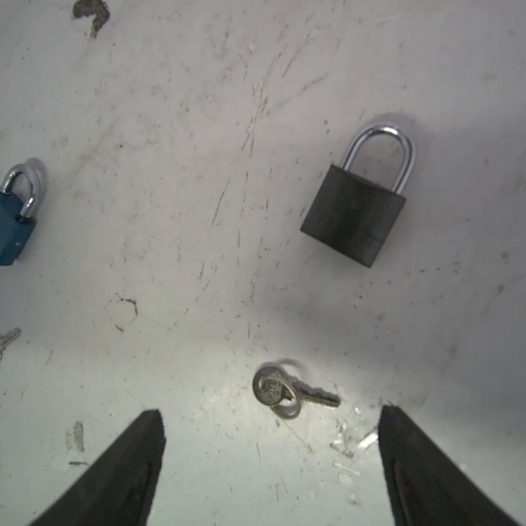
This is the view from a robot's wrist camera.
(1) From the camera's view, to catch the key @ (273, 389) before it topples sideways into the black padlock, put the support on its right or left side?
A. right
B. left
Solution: A. right
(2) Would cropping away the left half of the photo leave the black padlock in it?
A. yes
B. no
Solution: A. yes
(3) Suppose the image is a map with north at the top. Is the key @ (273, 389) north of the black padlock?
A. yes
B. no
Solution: B. no
